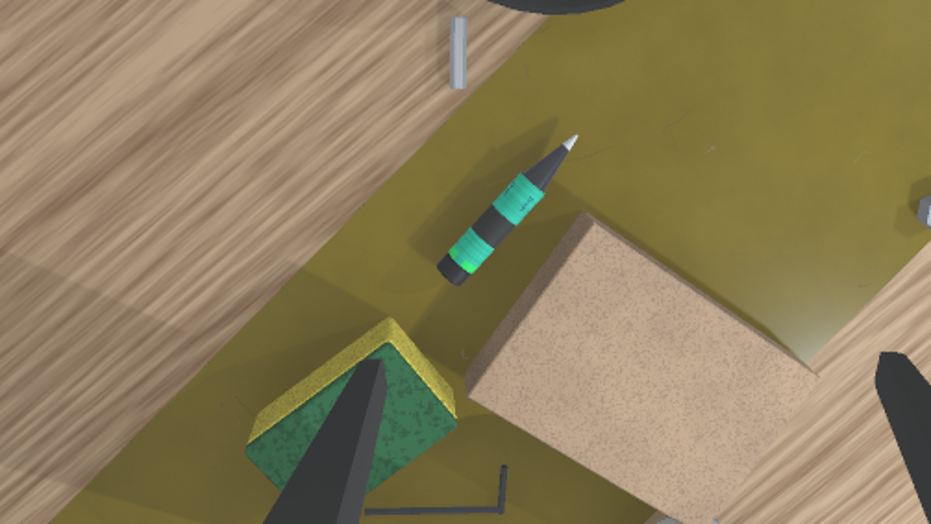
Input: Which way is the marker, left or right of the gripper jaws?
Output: left
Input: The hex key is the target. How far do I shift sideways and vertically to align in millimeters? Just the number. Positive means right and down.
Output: [-73, +292]
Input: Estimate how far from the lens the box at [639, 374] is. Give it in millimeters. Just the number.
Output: 446
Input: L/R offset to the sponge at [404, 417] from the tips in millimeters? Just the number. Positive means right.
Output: -88
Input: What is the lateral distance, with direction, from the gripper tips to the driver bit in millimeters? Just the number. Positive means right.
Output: -63
